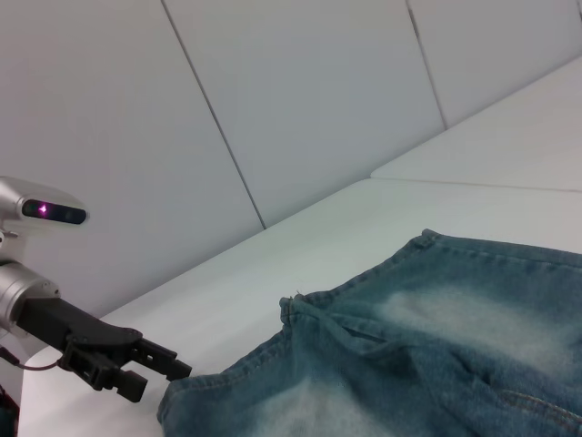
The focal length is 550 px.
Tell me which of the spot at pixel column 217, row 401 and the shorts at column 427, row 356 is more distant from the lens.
The spot at pixel column 217, row 401.

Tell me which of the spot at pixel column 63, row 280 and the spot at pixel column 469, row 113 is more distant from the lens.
The spot at pixel column 469, row 113.

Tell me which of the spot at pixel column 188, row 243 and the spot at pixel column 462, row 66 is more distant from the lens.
The spot at pixel column 462, row 66.

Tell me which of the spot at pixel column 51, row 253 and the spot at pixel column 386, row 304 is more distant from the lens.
The spot at pixel column 51, row 253.

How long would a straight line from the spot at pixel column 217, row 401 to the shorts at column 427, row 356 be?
About 18.7 cm.

